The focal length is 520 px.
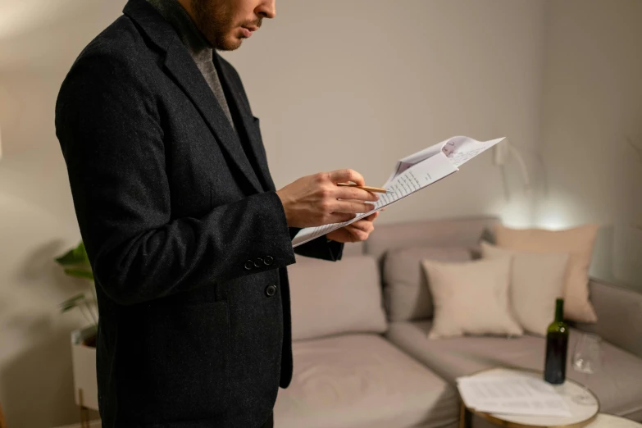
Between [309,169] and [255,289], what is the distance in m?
1.76

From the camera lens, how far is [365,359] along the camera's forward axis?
2.18 meters

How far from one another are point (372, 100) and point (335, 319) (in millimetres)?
1161

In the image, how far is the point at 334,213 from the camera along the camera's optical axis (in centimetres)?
87

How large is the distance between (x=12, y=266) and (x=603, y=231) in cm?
285

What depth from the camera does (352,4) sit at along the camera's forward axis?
262 cm

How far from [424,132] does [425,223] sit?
1.67 feet

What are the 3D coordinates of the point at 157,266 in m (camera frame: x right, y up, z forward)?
(-0.24, -0.08, 0.77)

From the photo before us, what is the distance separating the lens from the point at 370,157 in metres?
2.80

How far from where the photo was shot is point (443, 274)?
242cm

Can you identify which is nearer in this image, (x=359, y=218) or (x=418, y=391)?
(x=359, y=218)

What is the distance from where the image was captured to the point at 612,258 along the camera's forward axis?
268 centimetres

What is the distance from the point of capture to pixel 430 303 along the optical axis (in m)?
2.56

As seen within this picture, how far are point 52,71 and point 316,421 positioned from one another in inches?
69.9

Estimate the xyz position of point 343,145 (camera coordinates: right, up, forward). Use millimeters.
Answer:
(116, 360, 2734)

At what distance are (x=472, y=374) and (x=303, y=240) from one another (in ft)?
4.03

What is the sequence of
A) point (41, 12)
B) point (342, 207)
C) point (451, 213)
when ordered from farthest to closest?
point (451, 213), point (41, 12), point (342, 207)

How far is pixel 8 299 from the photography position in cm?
225

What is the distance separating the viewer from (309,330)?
236 cm

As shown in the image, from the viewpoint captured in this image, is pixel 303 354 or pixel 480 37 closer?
pixel 303 354

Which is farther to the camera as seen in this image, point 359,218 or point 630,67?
point 630,67

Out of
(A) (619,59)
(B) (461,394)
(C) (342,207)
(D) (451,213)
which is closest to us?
(C) (342,207)

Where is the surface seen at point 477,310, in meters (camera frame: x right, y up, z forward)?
(0.70, -0.43, 2.33)
